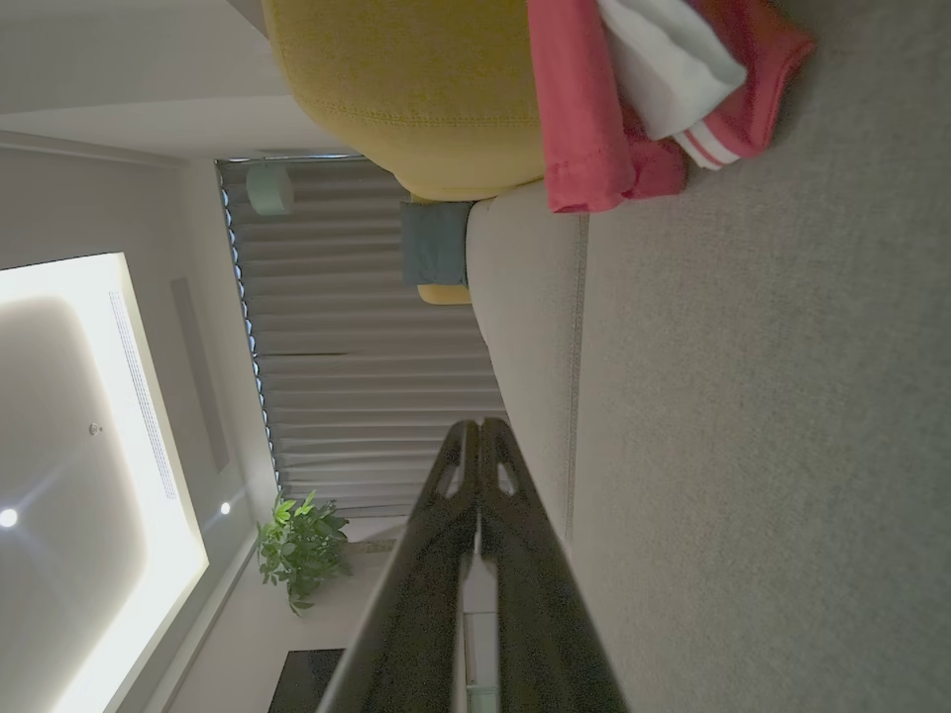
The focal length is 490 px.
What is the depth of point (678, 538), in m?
0.239
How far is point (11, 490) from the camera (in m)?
2.213
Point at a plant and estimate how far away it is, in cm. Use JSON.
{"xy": [300, 538], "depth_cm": 348.5}
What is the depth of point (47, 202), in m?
2.246
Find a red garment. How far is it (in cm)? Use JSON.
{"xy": [608, 166], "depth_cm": 17.6}
